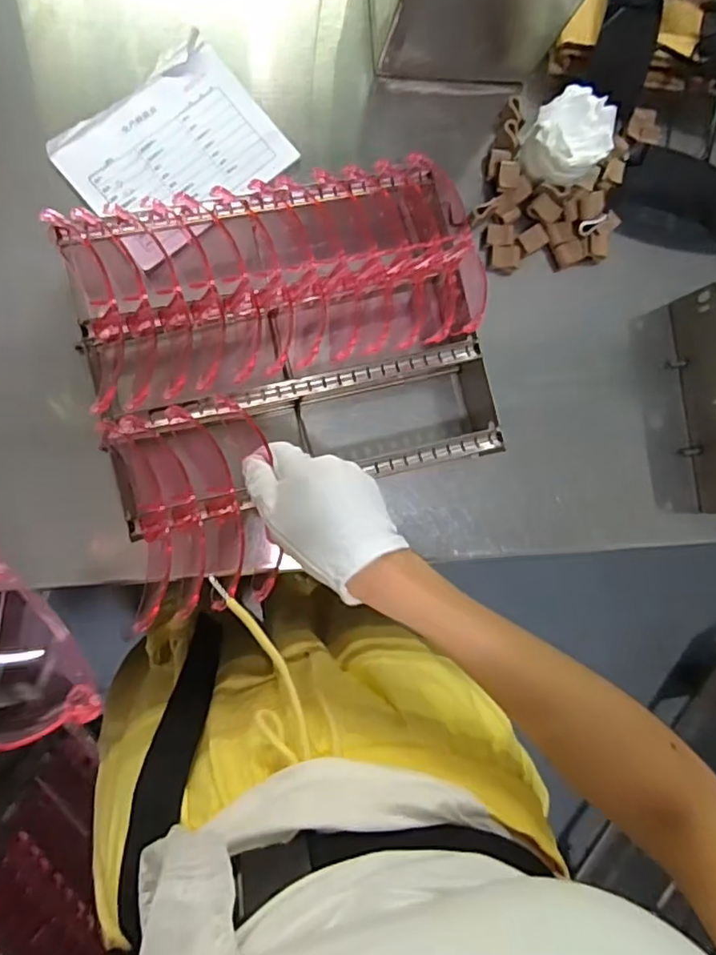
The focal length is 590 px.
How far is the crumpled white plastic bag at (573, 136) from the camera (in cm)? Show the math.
Opposite edges: (592, 89), (532, 180)
Real size ~ 9.9 cm
Size in pixels = sqrt((592 - 532)**2 + (180 - 89)**2) = 109 px
Depth = focal length * real size / size in pixels = 590 * 9.9 / 109 = 53.6 cm
